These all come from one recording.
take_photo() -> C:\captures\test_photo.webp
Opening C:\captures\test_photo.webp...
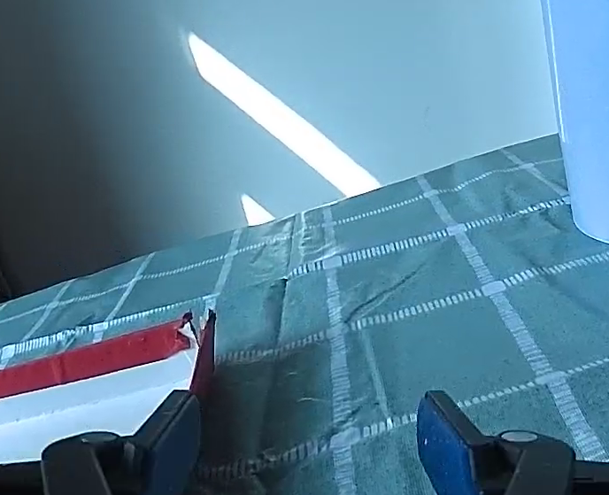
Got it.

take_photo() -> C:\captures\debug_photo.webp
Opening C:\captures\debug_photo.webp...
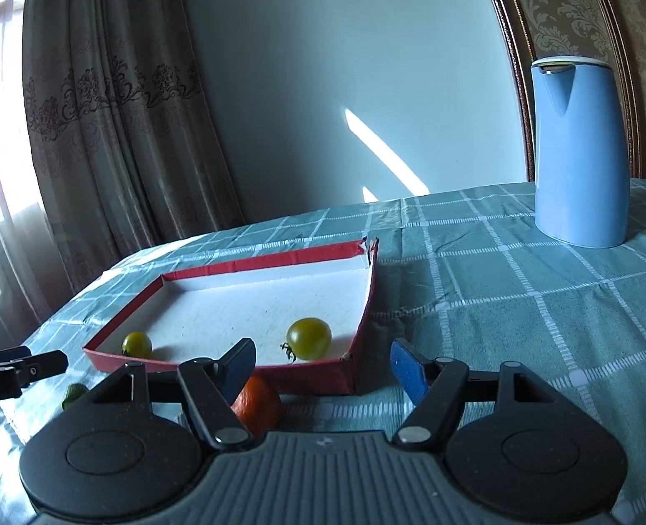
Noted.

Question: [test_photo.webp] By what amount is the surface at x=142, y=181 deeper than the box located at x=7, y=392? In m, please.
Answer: Approx. 0.849 m

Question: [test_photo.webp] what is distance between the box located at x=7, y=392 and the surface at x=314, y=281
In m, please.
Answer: Approx. 0.215 m

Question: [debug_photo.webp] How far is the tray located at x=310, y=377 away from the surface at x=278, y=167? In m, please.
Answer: Approx. 1.174 m

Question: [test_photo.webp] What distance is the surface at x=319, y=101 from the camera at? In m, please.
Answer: Approx. 1.069 m

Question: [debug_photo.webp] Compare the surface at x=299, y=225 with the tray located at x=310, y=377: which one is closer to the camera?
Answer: The tray located at x=310, y=377

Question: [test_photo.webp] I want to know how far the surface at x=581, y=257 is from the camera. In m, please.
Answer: Approx. 0.363 m

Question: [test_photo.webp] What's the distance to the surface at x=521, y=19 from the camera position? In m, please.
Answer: Approx. 0.911 m

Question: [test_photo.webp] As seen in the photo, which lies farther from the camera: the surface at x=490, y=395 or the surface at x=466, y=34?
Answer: The surface at x=466, y=34

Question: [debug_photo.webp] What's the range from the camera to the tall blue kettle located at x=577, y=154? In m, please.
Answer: Approx. 0.250 m

